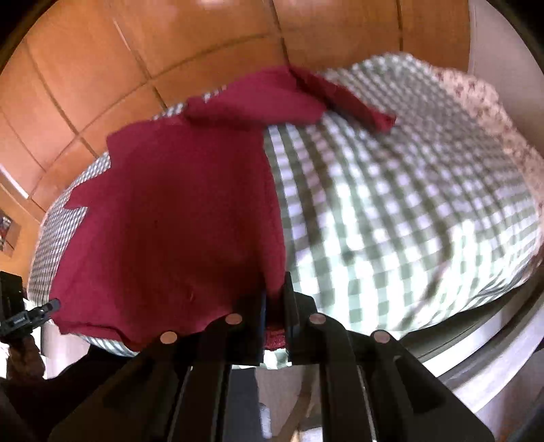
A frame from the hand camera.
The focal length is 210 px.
point (x=143, y=104) camera depth (inches): 19
Euclidean distance point (x=143, y=104) to point (x=367, y=96) (inches): 25
distant one of point (x=182, y=124), point (x=196, y=67): point (x=196, y=67)
point (x=214, y=79) depth value (inches): 19
far object point (x=410, y=211) vs point (x=367, y=96): point (x=367, y=96)
point (x=362, y=107) to point (x=410, y=211) dist (inches): 7
range to point (x=362, y=107) (inches): 10
